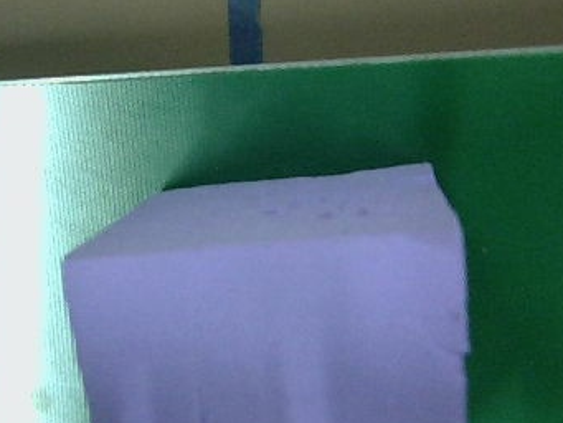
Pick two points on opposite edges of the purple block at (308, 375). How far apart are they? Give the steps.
Physical size ≈ 6.3 cm
Edge pixels: (84, 386), (463, 369)
Apparent size = √((463 - 84)² + (386 - 369)²) = 379 px
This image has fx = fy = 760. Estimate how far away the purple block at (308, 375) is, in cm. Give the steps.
Depth = focal length × physical size / apparent size = 760 × 6.3 / 379 = 12.6 cm
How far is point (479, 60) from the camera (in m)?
0.156
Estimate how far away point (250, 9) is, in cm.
23.4
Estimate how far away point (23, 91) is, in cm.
18.0
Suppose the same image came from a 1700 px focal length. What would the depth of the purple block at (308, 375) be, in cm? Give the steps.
Depth = focal length × physical size / apparent size = 1700 × 6.3 / 379 = 28.3 cm
